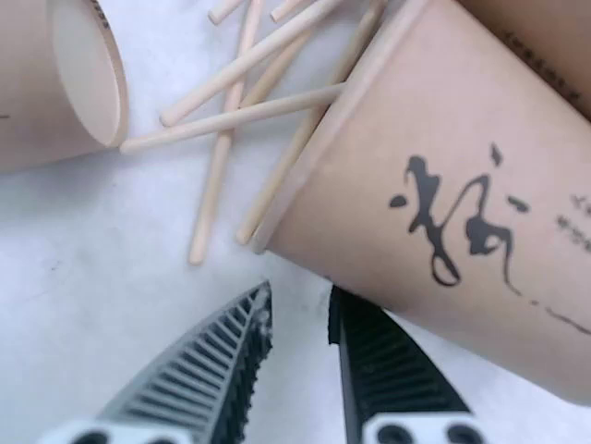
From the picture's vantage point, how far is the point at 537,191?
3.53 inches

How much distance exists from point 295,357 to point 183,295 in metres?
0.051

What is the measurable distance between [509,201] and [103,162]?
0.142 m

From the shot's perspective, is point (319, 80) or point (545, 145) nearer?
point (545, 145)

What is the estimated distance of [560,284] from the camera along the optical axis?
0.097m

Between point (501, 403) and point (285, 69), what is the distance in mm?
152

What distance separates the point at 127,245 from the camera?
16.5 centimetres

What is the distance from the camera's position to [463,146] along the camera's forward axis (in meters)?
0.087

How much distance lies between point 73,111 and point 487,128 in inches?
4.21

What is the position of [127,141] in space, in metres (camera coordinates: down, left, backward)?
(-0.028, 0.058, -0.151)

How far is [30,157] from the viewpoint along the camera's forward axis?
0.132m

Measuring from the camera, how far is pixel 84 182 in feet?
0.544

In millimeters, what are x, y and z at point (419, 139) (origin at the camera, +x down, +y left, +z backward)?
(-16, -27, -86)

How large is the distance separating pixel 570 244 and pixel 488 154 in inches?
1.18

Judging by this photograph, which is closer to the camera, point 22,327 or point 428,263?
point 428,263

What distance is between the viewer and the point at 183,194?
0.164 m

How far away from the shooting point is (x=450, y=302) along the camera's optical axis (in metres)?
0.101

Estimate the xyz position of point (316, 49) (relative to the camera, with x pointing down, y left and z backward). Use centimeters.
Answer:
(-6.4, -1.1, -16.0)

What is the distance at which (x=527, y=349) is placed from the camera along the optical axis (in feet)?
0.353

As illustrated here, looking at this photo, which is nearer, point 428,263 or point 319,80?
point 428,263

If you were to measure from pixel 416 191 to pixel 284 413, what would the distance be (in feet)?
0.383
